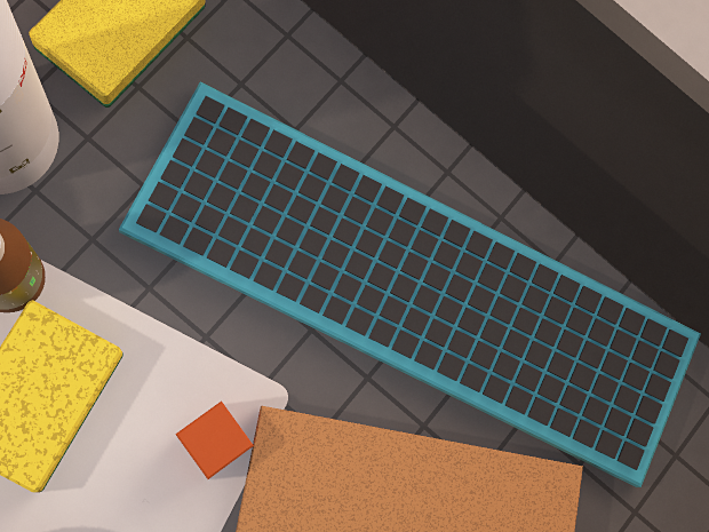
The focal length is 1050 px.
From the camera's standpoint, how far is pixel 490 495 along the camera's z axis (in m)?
0.76

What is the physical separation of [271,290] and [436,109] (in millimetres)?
367

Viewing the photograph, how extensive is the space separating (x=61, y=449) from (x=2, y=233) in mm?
155

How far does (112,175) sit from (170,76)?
91 mm

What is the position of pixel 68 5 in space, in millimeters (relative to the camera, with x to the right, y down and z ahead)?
(-212, -193, 786)

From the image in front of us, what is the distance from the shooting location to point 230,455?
724 millimetres

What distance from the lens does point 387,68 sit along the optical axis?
1068mm

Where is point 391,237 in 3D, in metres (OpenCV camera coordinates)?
(0.028, -0.022, 0.795)

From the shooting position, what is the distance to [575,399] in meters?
0.79

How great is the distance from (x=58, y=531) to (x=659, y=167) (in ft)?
1.78

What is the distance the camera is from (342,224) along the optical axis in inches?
31.16

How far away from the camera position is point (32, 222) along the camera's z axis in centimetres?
77.7

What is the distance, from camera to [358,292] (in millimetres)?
786

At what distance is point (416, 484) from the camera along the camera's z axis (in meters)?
0.76

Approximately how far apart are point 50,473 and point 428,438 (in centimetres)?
26.6

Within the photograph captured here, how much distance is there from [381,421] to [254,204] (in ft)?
0.61

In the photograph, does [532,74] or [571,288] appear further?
[532,74]

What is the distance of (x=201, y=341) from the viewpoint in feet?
2.55

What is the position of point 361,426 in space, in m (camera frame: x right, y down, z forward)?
(0.005, 0.116, 0.759)
